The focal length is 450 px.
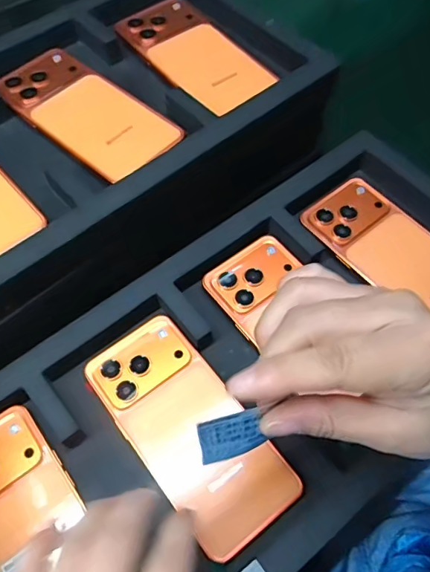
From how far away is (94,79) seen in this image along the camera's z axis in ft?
1.286

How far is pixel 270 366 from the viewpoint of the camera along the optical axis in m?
0.166

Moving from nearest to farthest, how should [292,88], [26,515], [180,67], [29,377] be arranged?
[26,515] → [29,377] → [292,88] → [180,67]

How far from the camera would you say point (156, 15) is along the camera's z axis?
1.418 feet

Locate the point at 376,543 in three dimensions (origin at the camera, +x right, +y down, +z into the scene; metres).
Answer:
(0.158, 0.253, 0.427)

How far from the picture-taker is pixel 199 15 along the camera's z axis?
435 millimetres

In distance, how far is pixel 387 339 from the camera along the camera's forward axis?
166 mm

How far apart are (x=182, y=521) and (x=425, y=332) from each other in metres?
0.136

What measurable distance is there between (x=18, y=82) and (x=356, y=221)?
0.309 metres

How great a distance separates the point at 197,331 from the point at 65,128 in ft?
0.638

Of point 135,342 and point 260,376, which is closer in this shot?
point 260,376

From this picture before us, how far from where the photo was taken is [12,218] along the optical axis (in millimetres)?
322

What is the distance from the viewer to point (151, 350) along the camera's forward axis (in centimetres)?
33.4

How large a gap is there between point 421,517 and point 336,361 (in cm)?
36.9

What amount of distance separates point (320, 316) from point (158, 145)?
0.232 metres

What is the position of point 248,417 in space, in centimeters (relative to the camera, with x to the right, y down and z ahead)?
(1.4, 5.5, 18.5)

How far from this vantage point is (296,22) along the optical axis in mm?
1746

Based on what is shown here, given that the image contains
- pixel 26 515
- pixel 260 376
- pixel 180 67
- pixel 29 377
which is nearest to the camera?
pixel 260 376

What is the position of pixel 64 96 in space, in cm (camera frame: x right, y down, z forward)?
(-12.5, -15.6, 38.2)

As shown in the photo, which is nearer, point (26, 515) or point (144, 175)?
point (26, 515)

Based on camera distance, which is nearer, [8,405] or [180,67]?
[8,405]

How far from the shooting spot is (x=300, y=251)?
1.208ft

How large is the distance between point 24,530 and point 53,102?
324 millimetres
